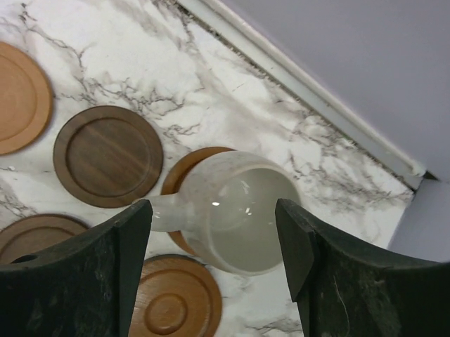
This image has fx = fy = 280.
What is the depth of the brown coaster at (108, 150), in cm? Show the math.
True span ~ 8.9 cm
Edge pixels: (53, 156), (162, 156)
Apparent span = 162 - 53 = 109 px
Distance = focal length * true span / apparent span = 280 * 8.9 / 109 = 22.9 cm
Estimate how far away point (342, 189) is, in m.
0.328
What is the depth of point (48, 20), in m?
0.227
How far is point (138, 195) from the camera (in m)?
0.250
